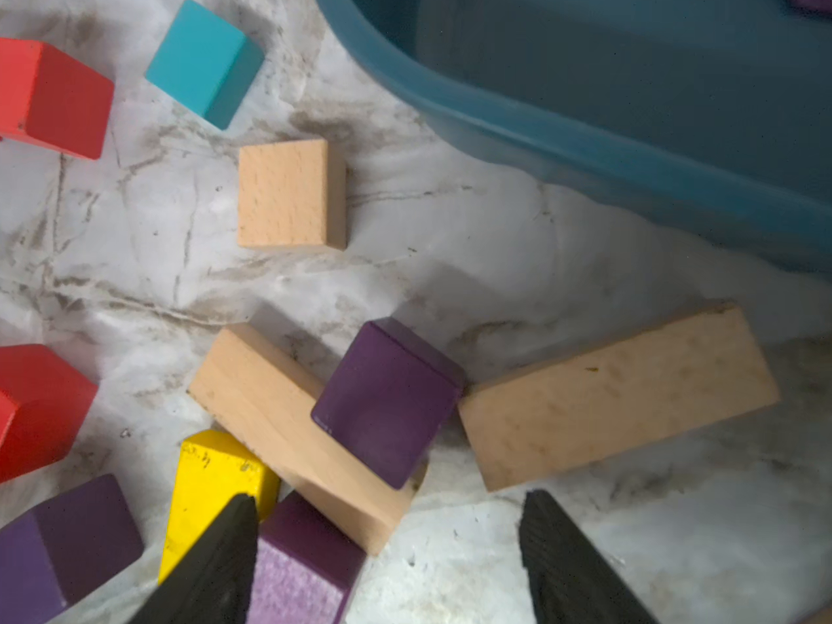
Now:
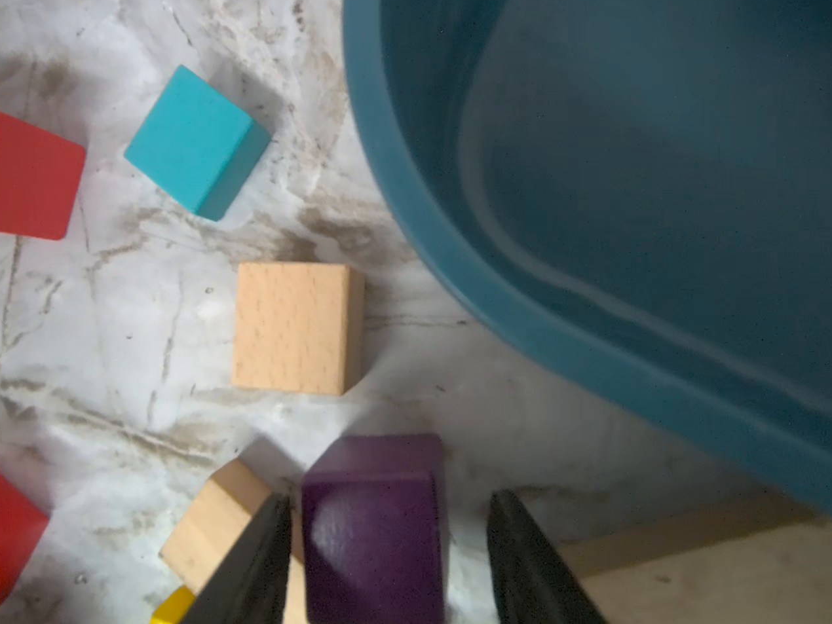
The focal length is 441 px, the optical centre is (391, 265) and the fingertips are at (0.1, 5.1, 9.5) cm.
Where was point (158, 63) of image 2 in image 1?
[169, 5]
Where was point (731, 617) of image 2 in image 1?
[649, 393]
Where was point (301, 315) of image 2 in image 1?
[289, 182]
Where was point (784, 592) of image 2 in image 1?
[692, 369]
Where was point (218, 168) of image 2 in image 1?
[221, 76]
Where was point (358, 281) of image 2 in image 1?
[338, 159]
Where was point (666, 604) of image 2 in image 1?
[596, 389]
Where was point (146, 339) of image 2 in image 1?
[169, 234]
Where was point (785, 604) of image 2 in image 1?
[692, 378]
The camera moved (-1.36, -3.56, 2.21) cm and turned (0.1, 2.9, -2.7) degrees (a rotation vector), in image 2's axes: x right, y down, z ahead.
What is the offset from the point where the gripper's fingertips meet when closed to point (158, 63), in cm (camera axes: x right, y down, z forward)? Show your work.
Same point in image 1: (169, 5)
Lens distortion: small, but non-square pixels can throw off triangulation
Depth by eye: about 14.2 cm
Right of the camera: about -7.5 cm
Down from the camera: about -6.1 cm
Offset = (right, down, depth) - fingertips = (-7.5, -6.1, 14.2) - (0.1, 5.1, 9.5) = (-7.6, -11.2, 4.7) cm
Between the fingers? no
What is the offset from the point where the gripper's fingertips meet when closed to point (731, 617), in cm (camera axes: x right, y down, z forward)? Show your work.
Same point in image 1: (649, 393)
Lens distortion: small
Without the rotation = (649, 393) rotated by (-0.1, -2.9, 2.7) degrees = (614, 402)
Parallax in y = 402 - 617 = -215 px
Pixels from centre = 402 - 265 = 137 px
Depth = (focal length * move down - pixels from centre * move ahead) / parallax = (441 * (-3.56) - 137 * 2.21) / (-215) = (-1569.96 - 302.77) / (-215) = -1872.73 / (-215) = 8.7 cm
Right of the camera: about 6.7 cm
Down from the camera: about 6.5 cm
Offset = (right, down, depth) - fingertips = (6.7, 6.5, 8.7) - (0.1, 5.1, 9.5) = (6.6, 1.4, -0.8) cm
Between the fingers? no
